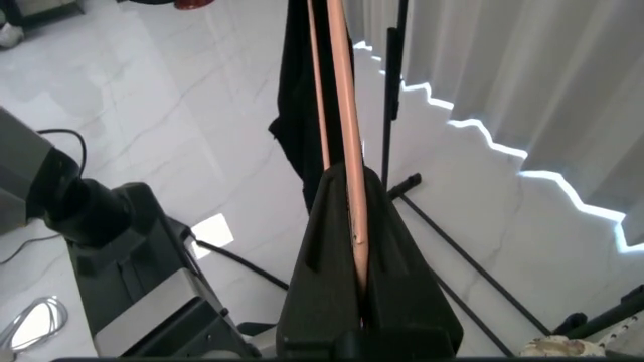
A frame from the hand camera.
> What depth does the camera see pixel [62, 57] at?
I'd estimate 261 centimetres.
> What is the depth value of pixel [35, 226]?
153 centimetres, roughly.
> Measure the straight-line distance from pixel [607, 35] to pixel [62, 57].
About 341 centimetres apart.
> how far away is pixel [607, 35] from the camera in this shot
Somewhere near 90 centimetres.
